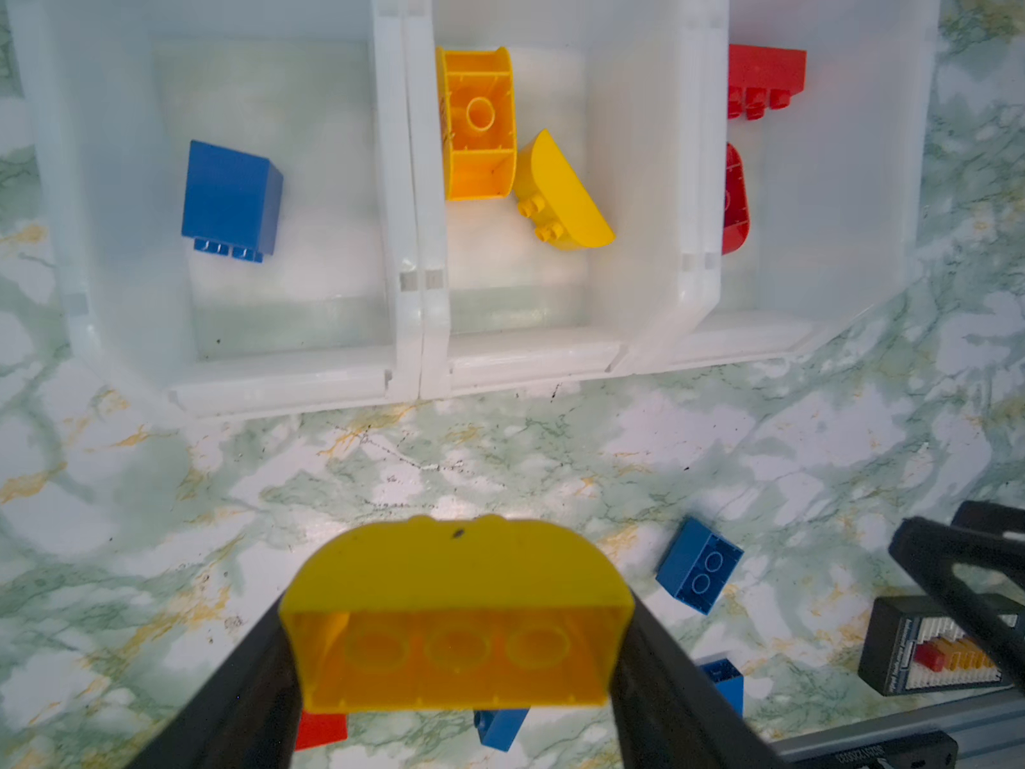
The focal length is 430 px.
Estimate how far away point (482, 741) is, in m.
0.257
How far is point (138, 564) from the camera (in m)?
0.236
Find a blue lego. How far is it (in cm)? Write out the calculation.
Pixel: (699, 564)
Edge pixels: (678, 600), (716, 535)
Size in pixels = sqrt((716 - 678)^2 + (600 - 535)^2) = 75 px
Actual size ≈ 4.7 cm
Depth = focal length * actual size / size in pixels = 430 * 4.7 / 75 = 26.9 cm
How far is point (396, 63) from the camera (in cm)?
15.3
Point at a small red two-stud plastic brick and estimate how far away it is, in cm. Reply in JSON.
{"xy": [323, 730], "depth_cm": 25.3}
